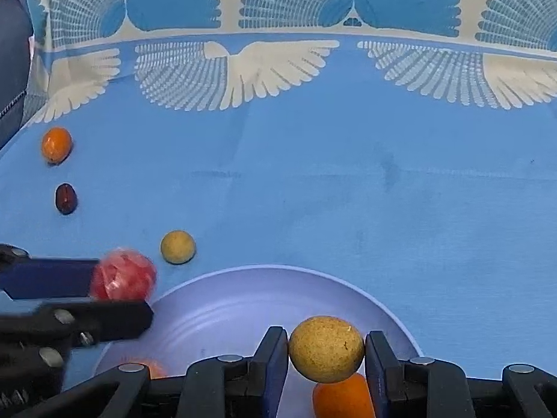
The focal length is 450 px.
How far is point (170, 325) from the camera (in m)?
0.279
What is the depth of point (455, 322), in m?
0.281
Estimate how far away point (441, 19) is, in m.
0.519
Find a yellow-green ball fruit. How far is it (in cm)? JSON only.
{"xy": [325, 348], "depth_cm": 13.5}
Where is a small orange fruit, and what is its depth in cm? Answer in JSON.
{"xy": [342, 405], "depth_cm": 21.6}
